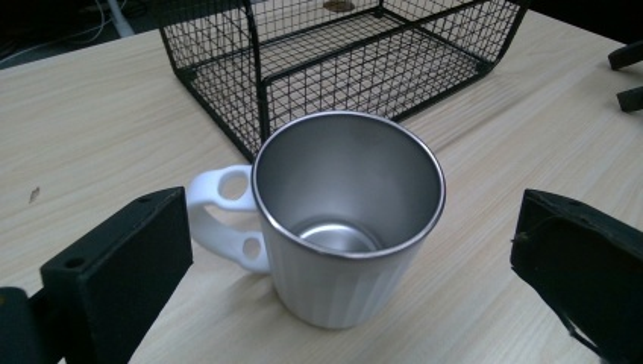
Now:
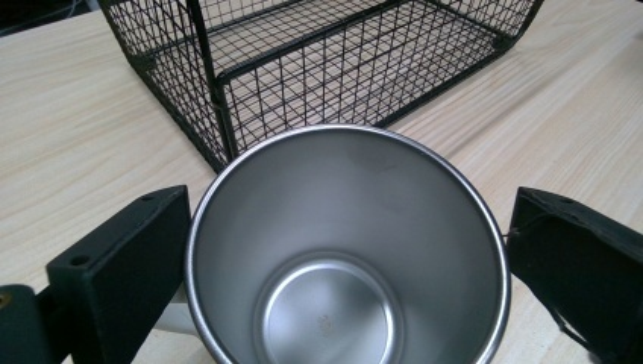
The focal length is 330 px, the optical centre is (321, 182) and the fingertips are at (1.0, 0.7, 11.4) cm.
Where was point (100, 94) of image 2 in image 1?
[152, 98]
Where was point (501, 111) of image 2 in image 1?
[478, 121]
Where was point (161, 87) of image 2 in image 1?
[202, 93]
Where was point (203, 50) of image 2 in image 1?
[256, 59]
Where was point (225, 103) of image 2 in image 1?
[265, 100]
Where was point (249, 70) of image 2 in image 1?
[284, 78]
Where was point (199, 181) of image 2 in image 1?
[234, 164]
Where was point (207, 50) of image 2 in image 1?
[257, 59]
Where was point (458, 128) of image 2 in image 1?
[442, 133]
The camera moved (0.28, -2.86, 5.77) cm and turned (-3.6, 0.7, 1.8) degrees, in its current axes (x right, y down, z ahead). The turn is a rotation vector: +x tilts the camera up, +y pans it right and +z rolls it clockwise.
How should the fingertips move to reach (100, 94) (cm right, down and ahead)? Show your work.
In image 1: (152, 98)
Lens distortion: small
With the camera's turn undone = (152, 98) rotated by (3.6, -0.7, -1.8) degrees = (141, 81)
Disparity in x = 141 - 100 = 41 px
Pixels from centre = 141 - 321 = -180 px
Depth = (focal length * move right - pixels from centre * move ahead) / disparity = (330 * 0.28 - (-180) * 5.77) / 41 = (92.4 - (-1038.6)) / 41 = 1131 / 41 = 27.6 cm
Right of the camera ≈ -18.7 cm
Down from the camera ≈ -7.4 cm
Offset = (right, down, depth) - fingertips = (-18.7, -7.4, 27.6) - (1.0, 0.7, 11.4) = (-19.7, -8.1, 16.2) cm
Is that point where the fingertips would close? no
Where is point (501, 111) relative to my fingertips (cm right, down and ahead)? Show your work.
In image 1: (478, 121)
Lens distortion: small
With the camera's turn undone = (478, 121) rotated by (3.6, -0.7, -1.8) degrees = (473, 95)
Disparity in x = 473 - 501 = -28 px
Pixels from centre = 473 - 321 = 152 px
Depth = (focal length * move right - pixels from centre * move ahead) / disparity = (330 * 0.28 - 152 * 5.77) / (-28) = (92.4 - 877.04) / (-28) = -784.64 / (-28) = 28.0 cm
Right of the camera = (x - centre x) * depth / focal length = (501 - 321) * 28.0 / 330 = 15.3 cm
Down from the camera = (y - centre y) * depth / focal length = (111 - 182) * 28.0 / 330 = -6.0 cm
Offset = (right, down, depth) - fingertips = (15.3, -6.0, 28.0) - (1.0, 0.7, 11.4) = (14.3, -6.7, 16.6) cm
Is that point where the fingertips would close? no
